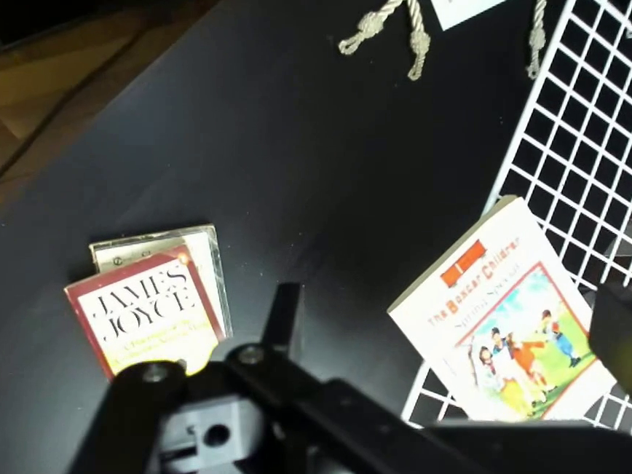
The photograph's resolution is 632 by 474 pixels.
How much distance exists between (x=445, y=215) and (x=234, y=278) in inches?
10.06

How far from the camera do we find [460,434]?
92 millimetres

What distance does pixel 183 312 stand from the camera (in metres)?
0.485

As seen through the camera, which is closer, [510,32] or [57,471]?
[57,471]

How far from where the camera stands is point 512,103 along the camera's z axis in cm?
63.8

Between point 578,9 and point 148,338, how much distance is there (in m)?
0.637

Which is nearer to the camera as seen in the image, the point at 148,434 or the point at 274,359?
the point at 148,434

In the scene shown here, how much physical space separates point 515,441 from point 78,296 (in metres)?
0.433

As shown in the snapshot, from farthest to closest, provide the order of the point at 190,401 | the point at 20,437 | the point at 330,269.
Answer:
the point at 330,269 → the point at 20,437 → the point at 190,401

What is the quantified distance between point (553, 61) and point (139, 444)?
2.301 ft

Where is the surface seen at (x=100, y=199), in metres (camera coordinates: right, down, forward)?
(-0.189, -0.033, 0.484)

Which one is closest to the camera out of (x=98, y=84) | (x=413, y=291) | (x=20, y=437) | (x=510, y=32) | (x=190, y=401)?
(x=190, y=401)

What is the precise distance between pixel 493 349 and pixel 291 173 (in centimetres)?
26.3

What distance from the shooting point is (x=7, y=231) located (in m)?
0.460

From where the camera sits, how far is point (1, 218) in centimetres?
45.8

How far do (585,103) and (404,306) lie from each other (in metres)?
0.461

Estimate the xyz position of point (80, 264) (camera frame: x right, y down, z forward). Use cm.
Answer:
(-20.6, 2.5, 48.1)

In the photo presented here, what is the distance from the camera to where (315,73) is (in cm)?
54.9

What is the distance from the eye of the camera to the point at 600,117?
68.4 centimetres

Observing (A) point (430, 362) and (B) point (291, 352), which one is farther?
(A) point (430, 362)

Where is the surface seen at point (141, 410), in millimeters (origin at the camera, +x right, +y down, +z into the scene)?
(-31, 31, 98)

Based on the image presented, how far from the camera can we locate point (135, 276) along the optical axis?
472mm

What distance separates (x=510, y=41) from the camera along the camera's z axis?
0.631 metres
